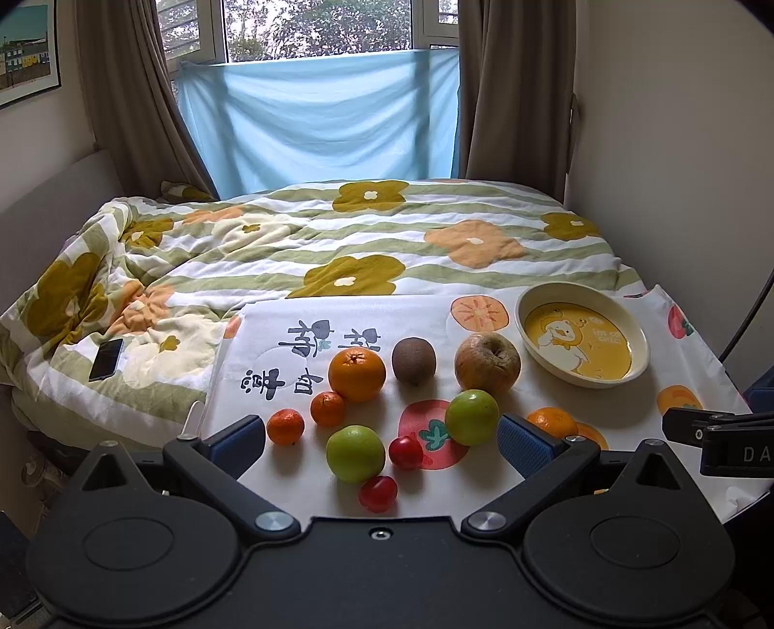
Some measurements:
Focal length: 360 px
[request] As seen in the photo, which lies farther from the camera: the brown wrinkled apple at pixel (487,363) or the phone at pixel (107,359)?
[reply] The phone.
[request] Can you tell me which is farther away, the flowered quilt at pixel (339,232) or the white printed cloth at pixel (300,315)?
[reply] The flowered quilt.
[request] What's the actual width across the kiwi at pixel (414,361)? Roughly is fine. Spell it out.
[reply] Forty-eight millimetres.
